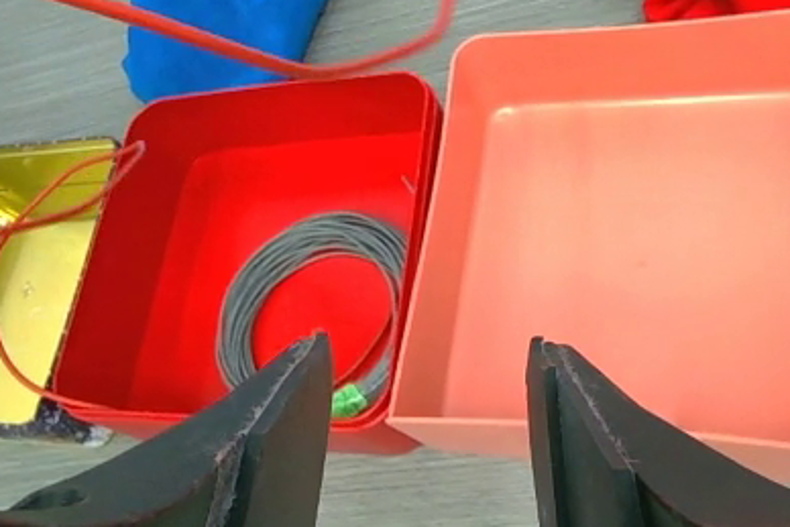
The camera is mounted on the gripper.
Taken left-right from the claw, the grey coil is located 6 cm left.
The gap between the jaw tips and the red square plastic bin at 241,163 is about 37 cm.
